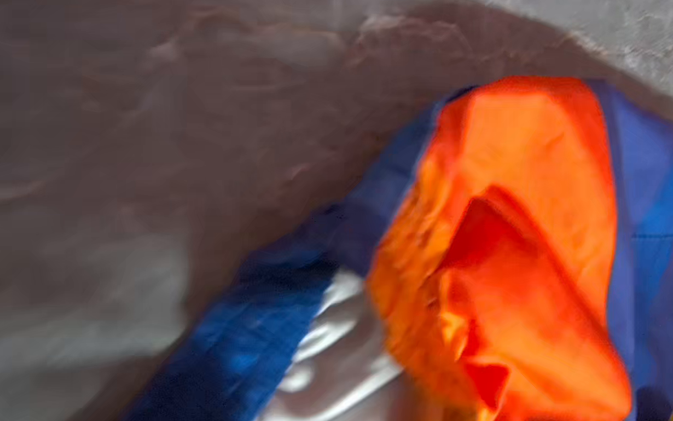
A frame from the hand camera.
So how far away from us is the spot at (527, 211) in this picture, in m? 0.113 metres.
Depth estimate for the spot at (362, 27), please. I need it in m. That's 0.106 metres.
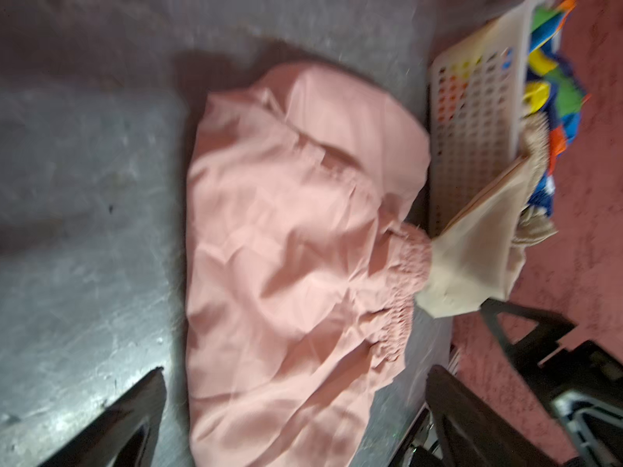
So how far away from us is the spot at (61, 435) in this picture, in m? 0.122 metres.
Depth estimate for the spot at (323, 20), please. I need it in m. That's 0.210 metres.
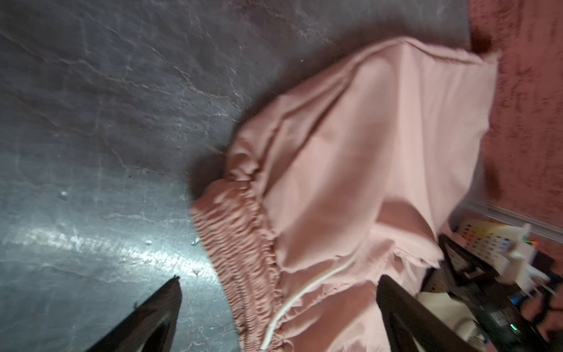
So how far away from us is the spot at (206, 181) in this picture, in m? 0.141 metres.
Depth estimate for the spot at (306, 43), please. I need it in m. That's 0.149 metres.
